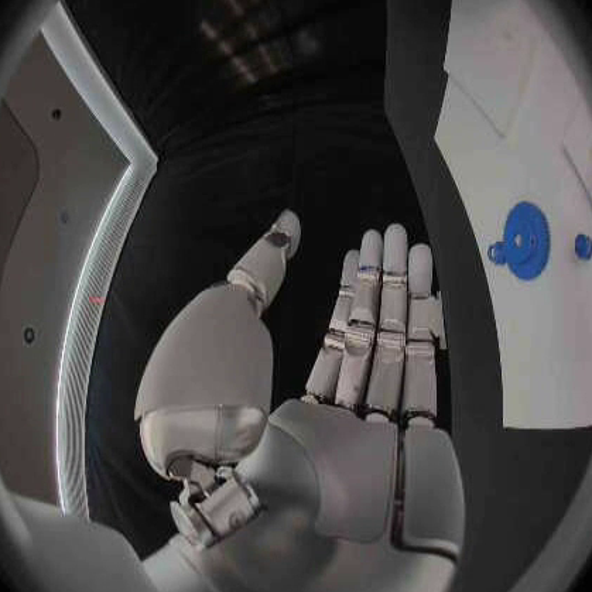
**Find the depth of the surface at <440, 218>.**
~12.4 inches

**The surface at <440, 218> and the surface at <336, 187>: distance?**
~19.9 inches

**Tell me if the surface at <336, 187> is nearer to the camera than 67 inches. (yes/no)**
yes

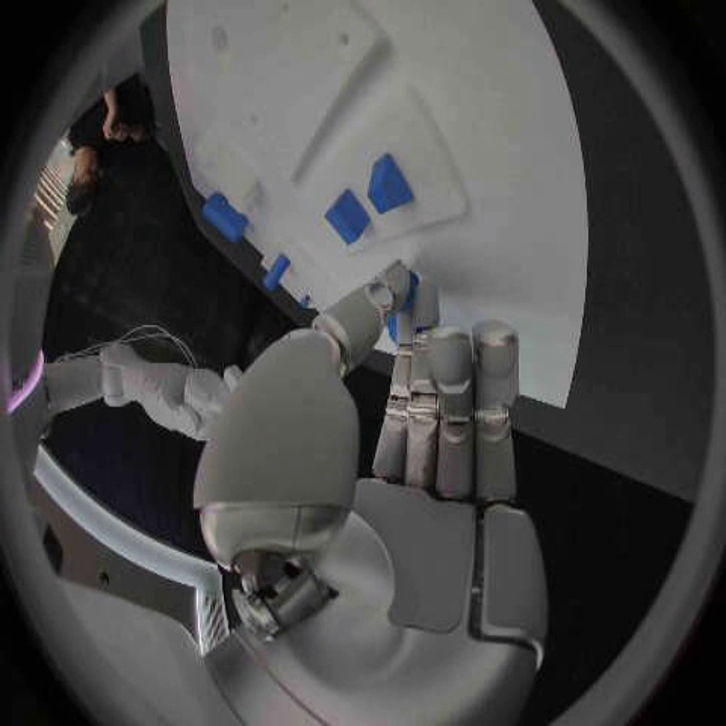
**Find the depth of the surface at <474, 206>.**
~3.1 inches

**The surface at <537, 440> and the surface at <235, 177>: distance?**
~18.6 inches

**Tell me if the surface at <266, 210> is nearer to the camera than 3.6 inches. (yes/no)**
no

